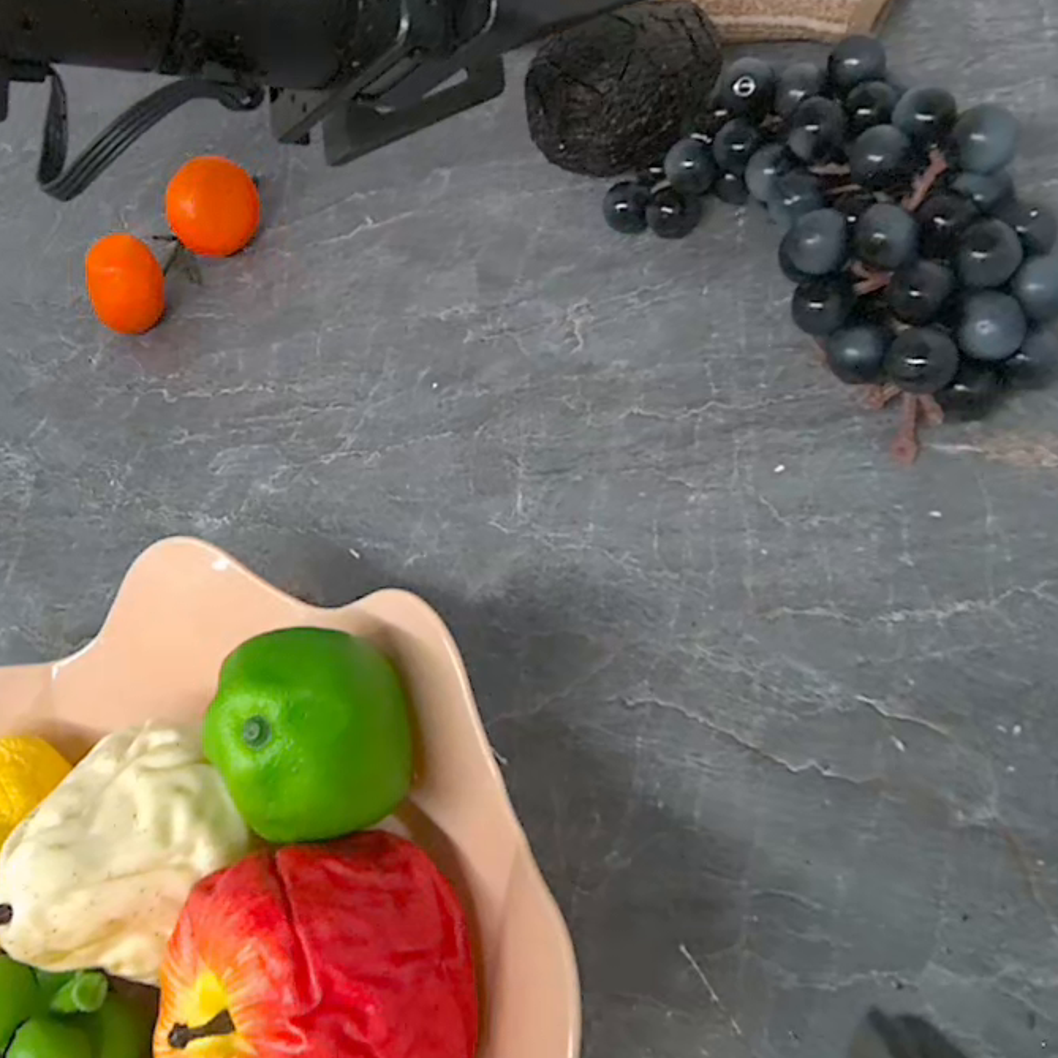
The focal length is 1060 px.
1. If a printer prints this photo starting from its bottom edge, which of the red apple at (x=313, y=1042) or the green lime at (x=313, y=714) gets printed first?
The red apple
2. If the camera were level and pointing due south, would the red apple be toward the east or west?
East
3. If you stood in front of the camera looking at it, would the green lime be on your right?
Yes
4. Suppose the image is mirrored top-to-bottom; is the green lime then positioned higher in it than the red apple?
No
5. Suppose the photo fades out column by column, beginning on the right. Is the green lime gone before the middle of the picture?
No
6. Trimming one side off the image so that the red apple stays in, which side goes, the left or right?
Right
